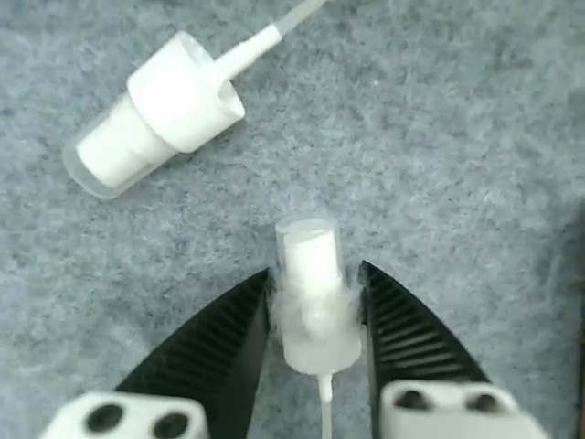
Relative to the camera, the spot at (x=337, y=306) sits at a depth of 0.108 metres.
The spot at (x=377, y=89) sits 0.110 metres from the camera.
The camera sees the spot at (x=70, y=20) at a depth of 0.101 metres.
